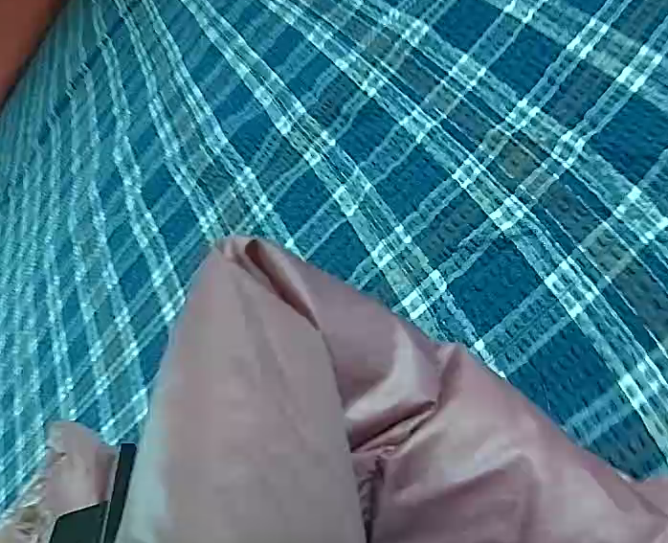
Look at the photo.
<question>How far back from the spot at [575, 19] is the spot at [15, 386] along the optical axis? A rough figure will do. Spell it out.</question>
<answer>twenty centimetres</answer>
<question>Report the depth value at the spot at [536, 11]. A rough figure will do. Spell it out.</question>
<answer>nineteen centimetres</answer>
<question>What's the z-distance of the spot at [627, 91] from the camera? A rough figure will do. Spell it out.</question>
<answer>fifteen centimetres</answer>
<question>Estimate the distance from the camera to the spot at [272, 537]. A rough figure will do. Spell it out.</question>
<answer>six centimetres</answer>
